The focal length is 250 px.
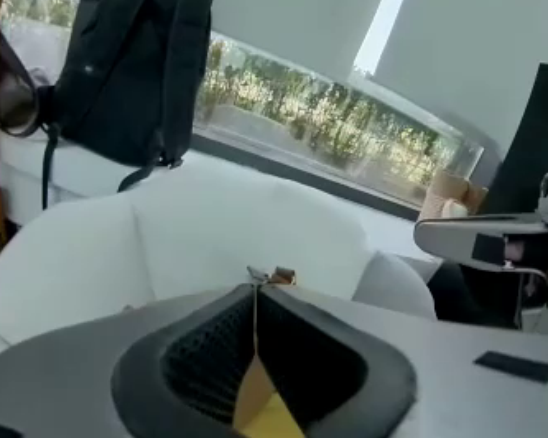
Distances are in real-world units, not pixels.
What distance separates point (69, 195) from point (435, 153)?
4.687 feet

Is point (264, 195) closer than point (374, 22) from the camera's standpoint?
Yes

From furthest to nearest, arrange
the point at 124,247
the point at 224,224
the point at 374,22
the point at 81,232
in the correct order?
the point at 374,22, the point at 224,224, the point at 124,247, the point at 81,232

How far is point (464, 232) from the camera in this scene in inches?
6.43

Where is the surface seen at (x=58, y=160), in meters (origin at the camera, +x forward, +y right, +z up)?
(0.450, -0.502, 0.113)

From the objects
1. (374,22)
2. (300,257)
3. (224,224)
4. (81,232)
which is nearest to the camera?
(81,232)

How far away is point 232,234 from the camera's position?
42.2 centimetres

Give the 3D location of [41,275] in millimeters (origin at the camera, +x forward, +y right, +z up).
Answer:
(245, -286, -87)

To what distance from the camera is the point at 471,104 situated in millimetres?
698

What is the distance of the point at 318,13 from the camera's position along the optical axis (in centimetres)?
54.5

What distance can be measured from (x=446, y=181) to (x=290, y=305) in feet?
3.001

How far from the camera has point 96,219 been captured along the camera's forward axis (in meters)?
0.311

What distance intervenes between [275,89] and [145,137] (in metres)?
0.662

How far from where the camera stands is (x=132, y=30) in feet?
1.332

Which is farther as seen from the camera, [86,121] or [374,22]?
[374,22]

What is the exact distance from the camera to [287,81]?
0.910 m

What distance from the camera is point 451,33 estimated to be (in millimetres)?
560

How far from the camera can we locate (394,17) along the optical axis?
53.5 cm

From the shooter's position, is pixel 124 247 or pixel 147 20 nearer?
pixel 124 247

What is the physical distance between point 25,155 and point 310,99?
102.6cm

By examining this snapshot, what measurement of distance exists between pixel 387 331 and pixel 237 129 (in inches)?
44.16

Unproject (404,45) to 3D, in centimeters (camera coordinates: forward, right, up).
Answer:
(57.8, 40.0, 49.1)

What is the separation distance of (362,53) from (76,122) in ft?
2.654
